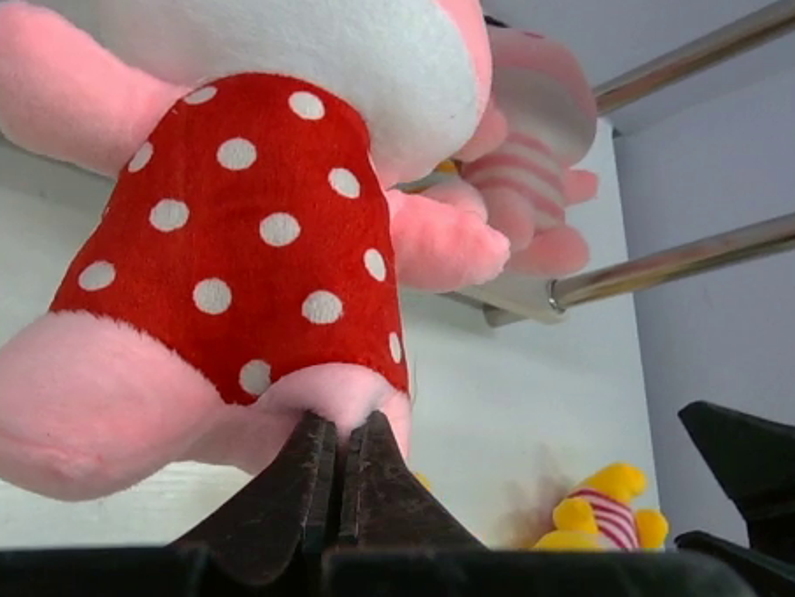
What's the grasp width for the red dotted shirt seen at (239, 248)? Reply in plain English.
Somewhere near 7 cm.
